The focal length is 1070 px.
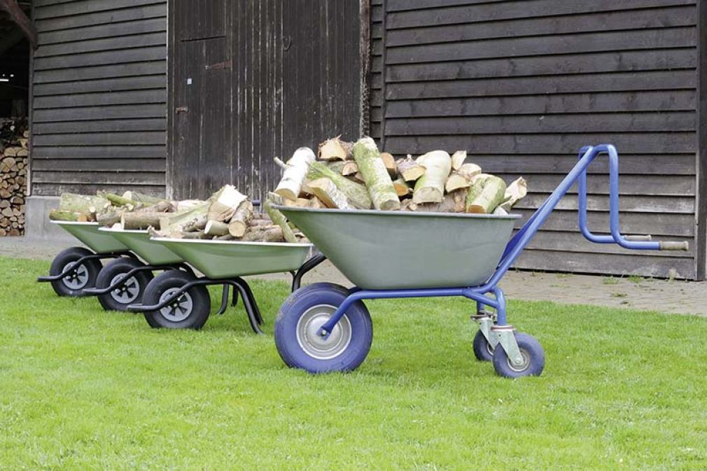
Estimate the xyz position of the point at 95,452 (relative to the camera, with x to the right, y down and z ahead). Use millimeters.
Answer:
(-771, 648, 3201)

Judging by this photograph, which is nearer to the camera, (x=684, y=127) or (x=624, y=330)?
(x=624, y=330)

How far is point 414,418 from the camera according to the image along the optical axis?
361cm

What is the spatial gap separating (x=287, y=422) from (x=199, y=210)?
2615 millimetres

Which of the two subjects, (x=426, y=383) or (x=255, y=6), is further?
(x=255, y=6)

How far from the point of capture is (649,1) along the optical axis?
8.16 meters

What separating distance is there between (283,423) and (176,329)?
7.33 feet

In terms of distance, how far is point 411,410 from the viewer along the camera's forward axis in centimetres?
374

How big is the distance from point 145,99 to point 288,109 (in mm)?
2368

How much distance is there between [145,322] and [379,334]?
4.46 ft

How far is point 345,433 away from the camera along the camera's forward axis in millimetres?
3410

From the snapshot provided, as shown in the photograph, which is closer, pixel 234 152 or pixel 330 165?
pixel 330 165

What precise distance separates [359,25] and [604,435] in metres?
7.10

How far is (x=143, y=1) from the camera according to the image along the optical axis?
1212 cm

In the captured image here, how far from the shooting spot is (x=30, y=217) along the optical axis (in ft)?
44.1

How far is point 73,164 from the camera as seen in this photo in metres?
13.1

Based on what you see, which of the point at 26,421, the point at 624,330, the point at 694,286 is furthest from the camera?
the point at 694,286

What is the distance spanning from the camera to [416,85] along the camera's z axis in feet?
31.3

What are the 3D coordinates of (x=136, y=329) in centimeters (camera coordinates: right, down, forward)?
(-116, 50, 570)

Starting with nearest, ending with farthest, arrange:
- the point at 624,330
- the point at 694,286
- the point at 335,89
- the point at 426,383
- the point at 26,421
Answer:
the point at 26,421 → the point at 426,383 → the point at 624,330 → the point at 694,286 → the point at 335,89

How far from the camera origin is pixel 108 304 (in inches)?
254

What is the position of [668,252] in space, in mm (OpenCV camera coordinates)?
(2412, 134, 8211)

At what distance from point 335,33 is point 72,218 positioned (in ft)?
13.0
